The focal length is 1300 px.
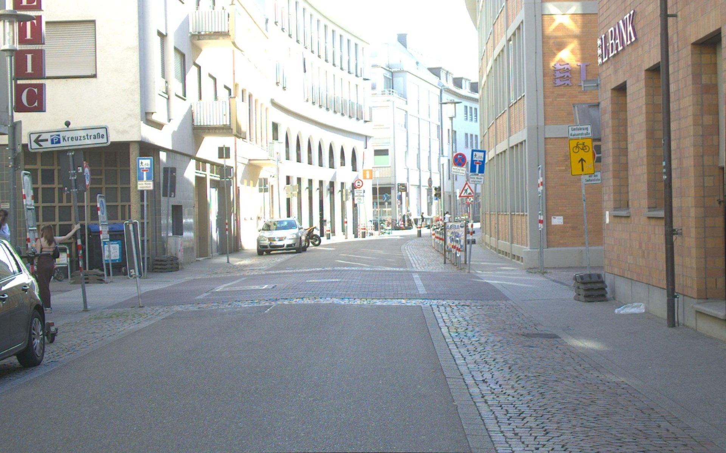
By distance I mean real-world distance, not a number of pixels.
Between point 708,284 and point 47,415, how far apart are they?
895cm

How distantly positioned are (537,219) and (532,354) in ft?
70.4

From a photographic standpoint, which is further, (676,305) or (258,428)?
(676,305)

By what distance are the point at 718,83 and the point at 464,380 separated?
6.08 metres

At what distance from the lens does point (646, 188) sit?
1999 cm

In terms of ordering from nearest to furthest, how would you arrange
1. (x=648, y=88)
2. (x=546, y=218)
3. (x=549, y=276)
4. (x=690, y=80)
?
(x=690, y=80), (x=648, y=88), (x=549, y=276), (x=546, y=218)

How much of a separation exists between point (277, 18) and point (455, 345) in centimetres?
5708

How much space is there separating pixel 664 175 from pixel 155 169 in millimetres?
18362

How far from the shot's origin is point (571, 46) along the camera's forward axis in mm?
34110

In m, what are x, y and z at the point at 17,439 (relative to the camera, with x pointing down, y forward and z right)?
(1.51, 9.06, -2.40)

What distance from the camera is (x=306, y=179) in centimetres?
7949

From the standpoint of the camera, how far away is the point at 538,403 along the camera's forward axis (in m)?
10.5

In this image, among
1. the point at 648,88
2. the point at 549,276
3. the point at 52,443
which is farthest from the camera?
the point at 549,276

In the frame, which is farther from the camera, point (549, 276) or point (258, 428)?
point (549, 276)

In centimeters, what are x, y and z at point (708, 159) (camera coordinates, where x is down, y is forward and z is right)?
(-76, 1593, 427)

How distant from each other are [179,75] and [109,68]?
3584 millimetres

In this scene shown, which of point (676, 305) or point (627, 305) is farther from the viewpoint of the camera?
point (627, 305)

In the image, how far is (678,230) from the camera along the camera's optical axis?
1662 cm

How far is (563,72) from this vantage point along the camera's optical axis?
34.1m

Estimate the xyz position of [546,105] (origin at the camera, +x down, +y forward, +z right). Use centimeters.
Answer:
(-303, 3408, 490)

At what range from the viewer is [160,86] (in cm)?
3498

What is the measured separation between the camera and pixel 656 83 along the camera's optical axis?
1891 cm

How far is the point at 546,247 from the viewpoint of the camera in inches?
1342
